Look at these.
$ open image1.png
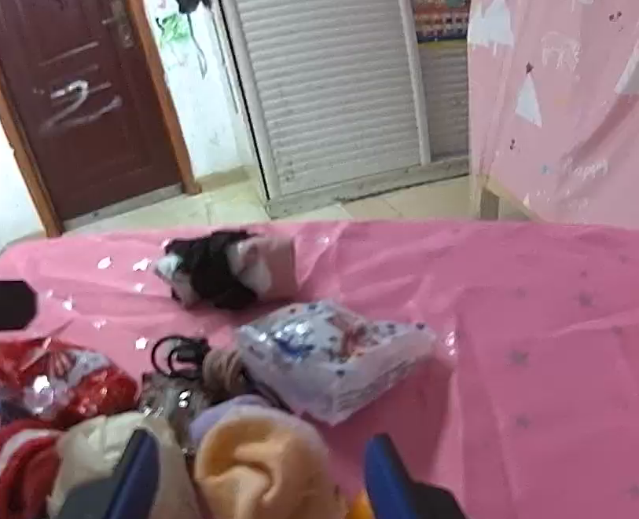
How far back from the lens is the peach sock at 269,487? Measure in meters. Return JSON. {"value_m": 0.1}
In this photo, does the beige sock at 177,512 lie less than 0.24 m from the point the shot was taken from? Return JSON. {"value": true}
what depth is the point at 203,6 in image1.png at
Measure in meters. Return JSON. {"value_m": 1.8}
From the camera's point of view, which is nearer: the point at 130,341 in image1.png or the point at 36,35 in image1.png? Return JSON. {"value": "point at 130,341 in image1.png"}
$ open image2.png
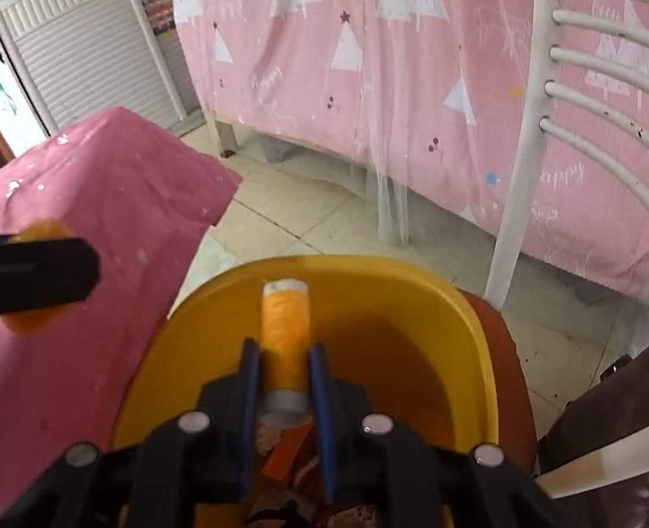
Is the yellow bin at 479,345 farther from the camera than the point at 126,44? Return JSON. {"value": false}
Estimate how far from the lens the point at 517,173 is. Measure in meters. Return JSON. {"value_m": 0.3}
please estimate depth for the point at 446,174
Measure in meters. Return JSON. {"value_m": 0.8}
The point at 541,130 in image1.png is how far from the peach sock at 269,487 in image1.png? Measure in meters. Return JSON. {"value_m": 1.4}
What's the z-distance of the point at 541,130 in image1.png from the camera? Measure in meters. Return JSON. {"value_m": 1.3}
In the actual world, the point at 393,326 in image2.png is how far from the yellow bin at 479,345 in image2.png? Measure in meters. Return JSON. {"value_m": 0.1}
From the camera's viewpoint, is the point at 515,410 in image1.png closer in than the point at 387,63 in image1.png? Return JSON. {"value": true}
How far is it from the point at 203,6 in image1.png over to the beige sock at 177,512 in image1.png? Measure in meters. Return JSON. {"value_m": 2.1}
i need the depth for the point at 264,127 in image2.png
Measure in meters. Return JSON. {"value_m": 1.3}
